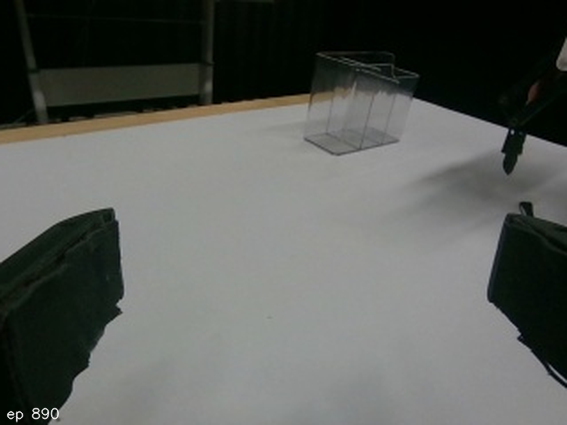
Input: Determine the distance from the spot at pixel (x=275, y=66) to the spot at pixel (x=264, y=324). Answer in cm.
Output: 247 cm
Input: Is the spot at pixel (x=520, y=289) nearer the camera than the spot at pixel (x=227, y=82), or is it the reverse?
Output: the spot at pixel (x=520, y=289)
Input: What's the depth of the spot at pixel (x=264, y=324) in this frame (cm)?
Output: 22 cm
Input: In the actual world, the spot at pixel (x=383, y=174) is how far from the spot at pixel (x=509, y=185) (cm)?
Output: 15 cm
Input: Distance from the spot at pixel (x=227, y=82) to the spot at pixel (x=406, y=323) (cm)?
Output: 228 cm
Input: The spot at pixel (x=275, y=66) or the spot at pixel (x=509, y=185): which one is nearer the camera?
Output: the spot at pixel (x=509, y=185)
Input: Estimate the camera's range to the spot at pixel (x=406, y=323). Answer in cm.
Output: 23 cm
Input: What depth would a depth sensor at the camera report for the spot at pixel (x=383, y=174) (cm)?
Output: 42 cm
